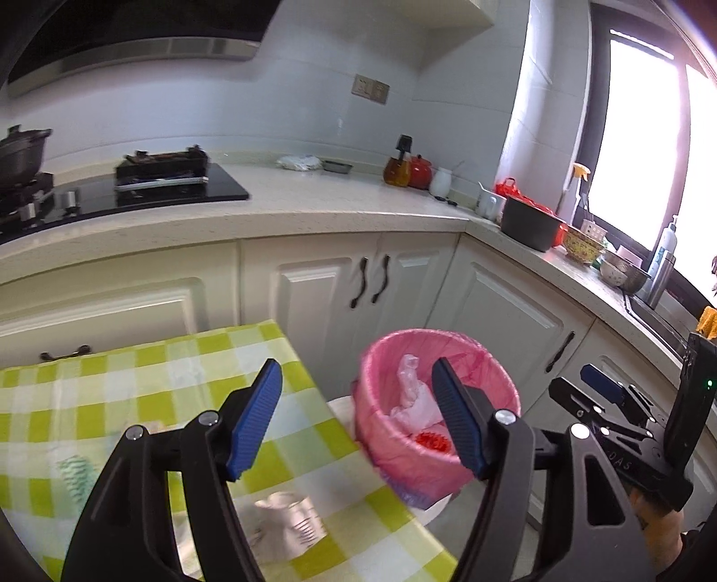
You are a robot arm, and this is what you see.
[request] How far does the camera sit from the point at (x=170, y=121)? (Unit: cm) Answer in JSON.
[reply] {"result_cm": 58.5}
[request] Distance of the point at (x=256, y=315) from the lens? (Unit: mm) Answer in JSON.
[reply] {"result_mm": 502}
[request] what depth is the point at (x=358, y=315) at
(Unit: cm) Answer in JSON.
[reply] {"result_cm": 68.4}
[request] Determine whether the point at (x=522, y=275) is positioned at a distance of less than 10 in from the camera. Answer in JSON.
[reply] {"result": false}
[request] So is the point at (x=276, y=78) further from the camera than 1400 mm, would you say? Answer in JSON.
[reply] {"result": false}
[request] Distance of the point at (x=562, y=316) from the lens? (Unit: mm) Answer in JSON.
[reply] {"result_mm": 536}
